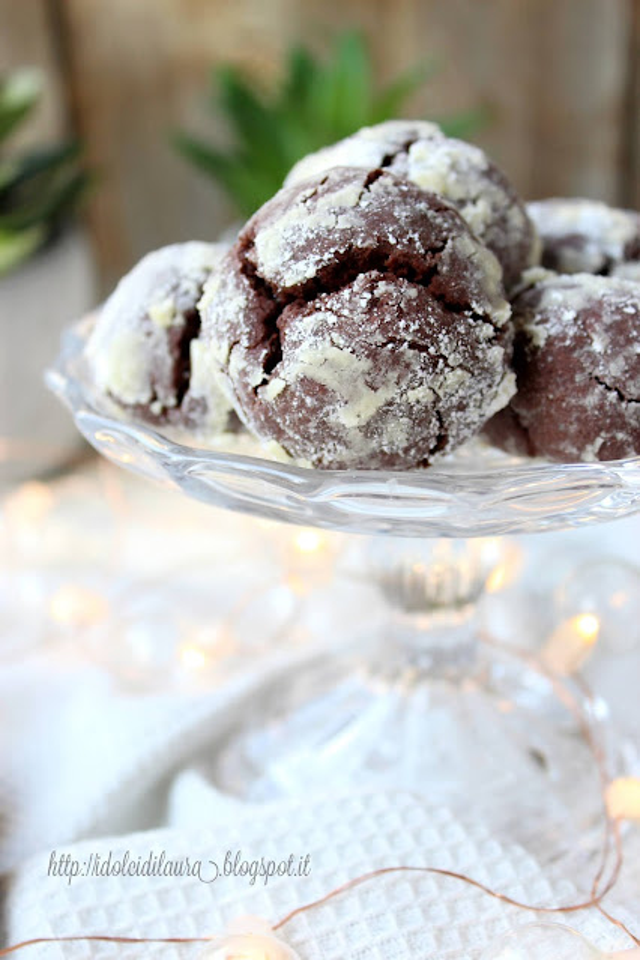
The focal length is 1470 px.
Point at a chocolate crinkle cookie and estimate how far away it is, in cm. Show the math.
Location: (361, 325)
Opposite edges: (241, 238), (490, 415)
Apparent span = √((490 - 241)² + (415 - 238)²) = 305 px
Actual span ≈ 4.8 cm
Depth = focal length · actual span / apparent span = 1470 · 4.8 / 305 = 23.1 cm
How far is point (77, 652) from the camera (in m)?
0.311
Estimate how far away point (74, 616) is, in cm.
32.2
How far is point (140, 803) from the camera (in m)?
0.275
